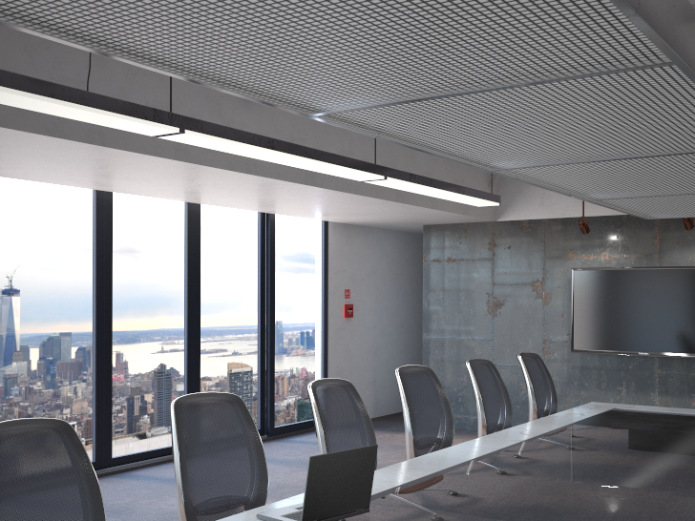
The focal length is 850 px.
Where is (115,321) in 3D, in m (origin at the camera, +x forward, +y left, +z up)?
(7.82, 2.14, -0.56)

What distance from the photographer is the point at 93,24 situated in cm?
223

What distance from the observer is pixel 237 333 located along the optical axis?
920cm

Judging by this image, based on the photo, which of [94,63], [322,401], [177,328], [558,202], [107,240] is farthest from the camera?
[558,202]

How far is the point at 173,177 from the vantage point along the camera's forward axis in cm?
664

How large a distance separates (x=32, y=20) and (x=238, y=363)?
7.21 metres

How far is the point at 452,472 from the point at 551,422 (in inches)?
75.5

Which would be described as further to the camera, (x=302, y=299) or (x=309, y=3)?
(x=302, y=299)

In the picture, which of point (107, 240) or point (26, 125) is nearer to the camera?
point (26, 125)

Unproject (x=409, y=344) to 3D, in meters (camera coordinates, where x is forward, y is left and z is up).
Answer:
(12.13, -0.89, -1.22)

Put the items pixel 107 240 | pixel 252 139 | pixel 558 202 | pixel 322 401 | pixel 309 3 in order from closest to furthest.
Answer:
pixel 309 3 < pixel 322 401 < pixel 252 139 < pixel 107 240 < pixel 558 202

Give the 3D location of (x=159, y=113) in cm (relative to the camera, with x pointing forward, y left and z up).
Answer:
(425, 93, 73)

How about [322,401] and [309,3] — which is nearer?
[309,3]

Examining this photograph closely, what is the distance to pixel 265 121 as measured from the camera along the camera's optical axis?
662 centimetres

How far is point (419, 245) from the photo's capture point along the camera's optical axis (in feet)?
40.8

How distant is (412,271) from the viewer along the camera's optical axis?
40.2ft

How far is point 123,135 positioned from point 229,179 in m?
1.40

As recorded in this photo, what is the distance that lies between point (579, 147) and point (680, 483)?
5.38 ft

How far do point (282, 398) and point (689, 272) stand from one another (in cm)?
466

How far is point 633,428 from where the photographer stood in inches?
218

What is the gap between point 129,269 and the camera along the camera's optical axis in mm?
7968

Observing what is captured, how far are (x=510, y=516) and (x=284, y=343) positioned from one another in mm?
6651

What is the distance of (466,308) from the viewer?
1037cm
